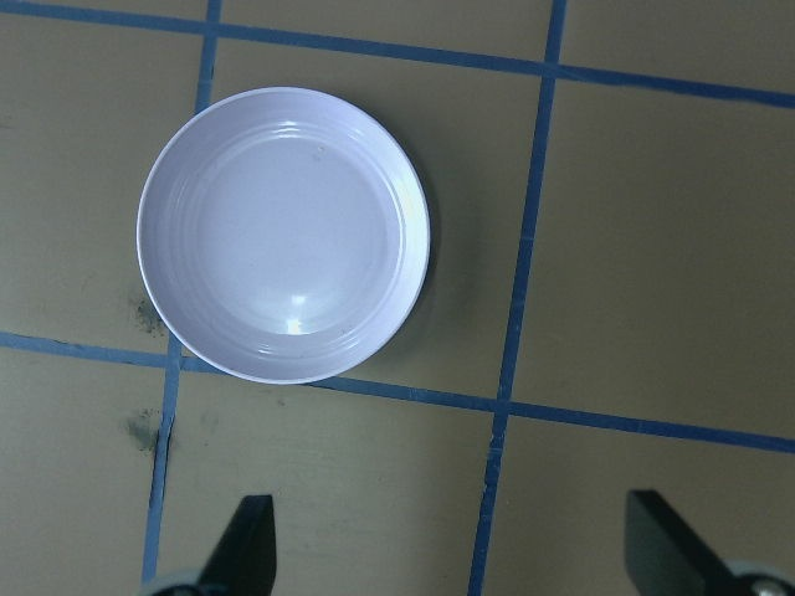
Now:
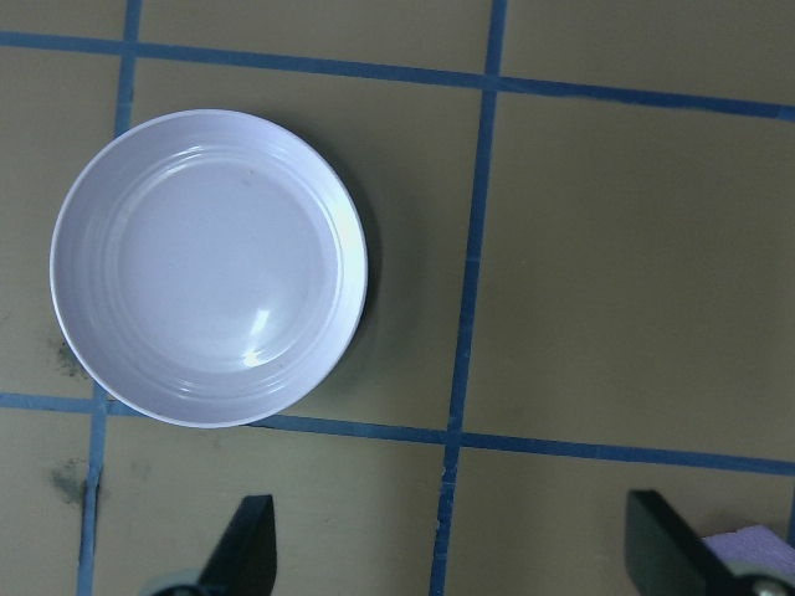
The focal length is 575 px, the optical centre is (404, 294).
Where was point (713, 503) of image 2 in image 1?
[749, 480]
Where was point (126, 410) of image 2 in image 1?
[197, 365]
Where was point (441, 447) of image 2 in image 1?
[490, 415]
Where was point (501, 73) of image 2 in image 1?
[560, 62]
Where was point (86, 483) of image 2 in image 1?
[158, 433]
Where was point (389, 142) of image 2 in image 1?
[453, 124]
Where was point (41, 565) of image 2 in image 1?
[114, 507]
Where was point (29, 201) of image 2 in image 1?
[115, 169]
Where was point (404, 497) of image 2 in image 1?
[453, 459]
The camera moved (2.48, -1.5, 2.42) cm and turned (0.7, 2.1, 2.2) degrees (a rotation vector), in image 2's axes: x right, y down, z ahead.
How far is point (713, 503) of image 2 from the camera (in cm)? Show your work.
Same point in image 1: (749, 480)
Lens distortion: small
Without the rotation = (749, 480) rotated by (-0.7, -2.1, -2.2) degrees = (729, 471)
Disparity in y = 471 − 503 = -32 px
Pixels from centre = 471 − 294 = 177 px
Depth = (focal length × move down − pixels from centre × move ahead) ÷ disparity = (575 × (-1.5) − 177 × 2.42) ÷ (-32) = (-862.5 − 428.34) ÷ (-32) = -1290.84 ÷ (-32) = 40.3 cm
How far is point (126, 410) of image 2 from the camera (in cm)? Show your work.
Same point in image 1: (197, 365)
Lens distortion: small
Without the rotation = (197, 365) rotated by (-0.7, -2.1, -2.2) degrees = (176, 382)
Disparity in x = 176 − 126 = 50 px
Pixels from centre = 176 − 404 = -228 px
Depth = (focal length × move right − pixels from centre × move ahead) ÷ disparity = (575 × 2.48 − (-228) × 2.42) ÷ 50 = (1426 − (-551.76)) ÷ 50 = 1977.76 ÷ 50 = 39.6 cm
